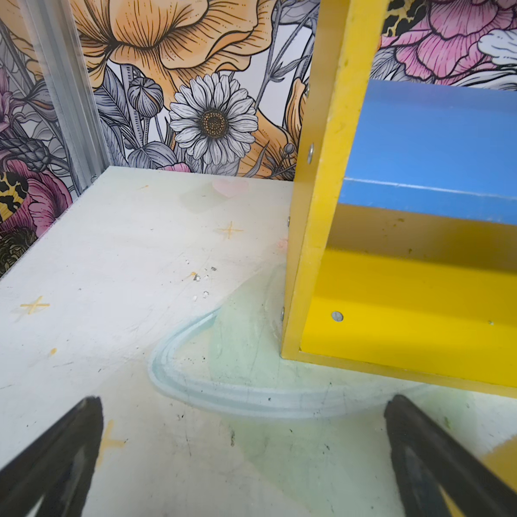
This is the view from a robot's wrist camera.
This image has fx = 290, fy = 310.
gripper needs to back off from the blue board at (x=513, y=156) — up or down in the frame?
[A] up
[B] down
B
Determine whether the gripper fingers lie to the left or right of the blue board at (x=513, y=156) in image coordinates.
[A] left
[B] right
A
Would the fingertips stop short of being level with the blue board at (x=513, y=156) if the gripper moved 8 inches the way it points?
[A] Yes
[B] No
B
